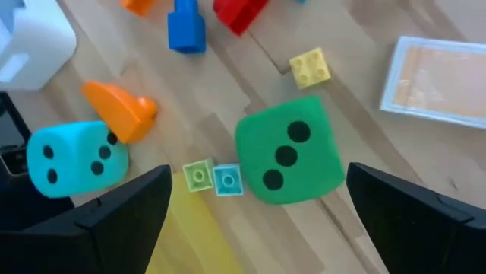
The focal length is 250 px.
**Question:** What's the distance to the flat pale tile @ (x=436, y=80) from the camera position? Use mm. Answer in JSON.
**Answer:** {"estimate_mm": 211}

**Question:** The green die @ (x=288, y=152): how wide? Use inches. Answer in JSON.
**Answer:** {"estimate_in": 3.0}

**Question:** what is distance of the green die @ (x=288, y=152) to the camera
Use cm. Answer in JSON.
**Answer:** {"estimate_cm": 19.3}

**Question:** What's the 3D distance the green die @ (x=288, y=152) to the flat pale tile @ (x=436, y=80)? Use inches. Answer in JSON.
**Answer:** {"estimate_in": 5.7}

